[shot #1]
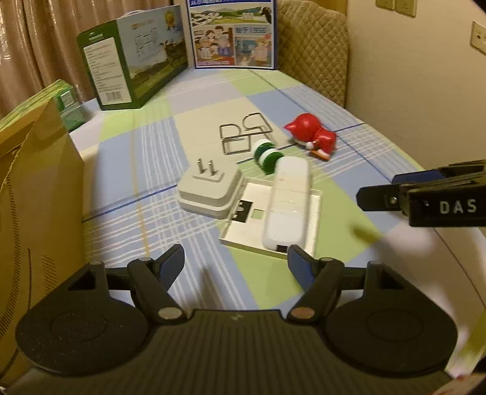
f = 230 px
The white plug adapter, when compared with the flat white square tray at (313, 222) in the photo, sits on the left.
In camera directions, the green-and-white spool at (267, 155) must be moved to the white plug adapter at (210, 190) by 6 cm to the left, 4 cm down and 3 cm back.
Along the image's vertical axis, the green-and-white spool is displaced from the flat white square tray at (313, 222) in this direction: up.
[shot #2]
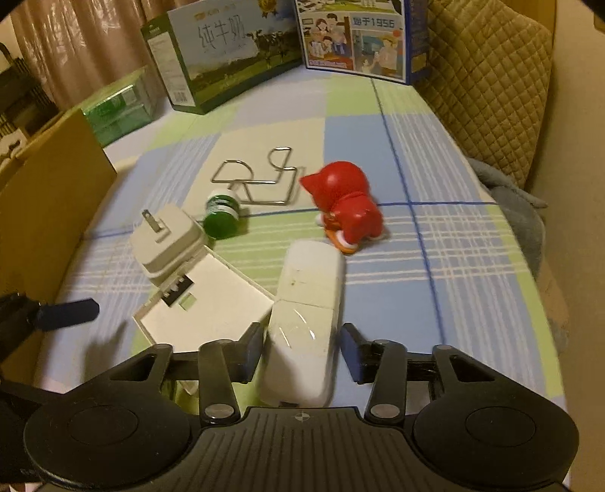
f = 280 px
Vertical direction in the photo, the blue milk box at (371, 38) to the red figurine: down.
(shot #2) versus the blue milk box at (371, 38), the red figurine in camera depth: closer
